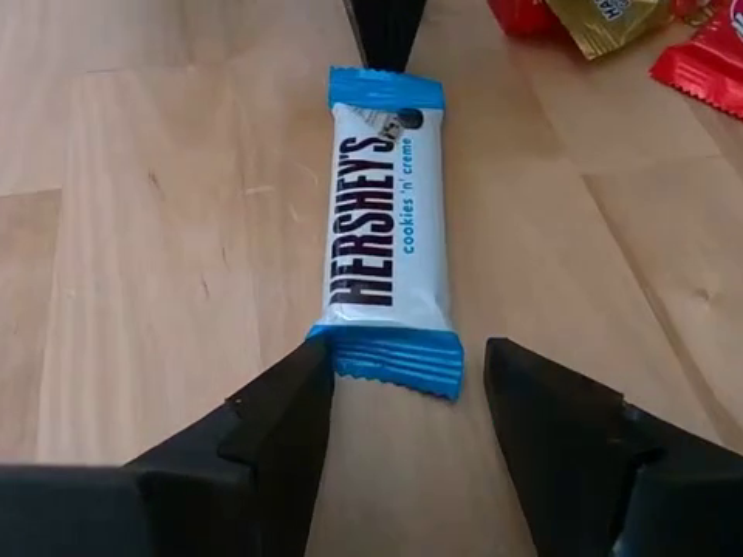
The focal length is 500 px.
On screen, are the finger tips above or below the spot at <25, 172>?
below
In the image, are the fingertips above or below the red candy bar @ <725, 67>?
below
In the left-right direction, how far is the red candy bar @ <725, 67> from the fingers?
right 98 mm
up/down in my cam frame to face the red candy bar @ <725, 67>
up
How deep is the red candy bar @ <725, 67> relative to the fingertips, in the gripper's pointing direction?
65 mm
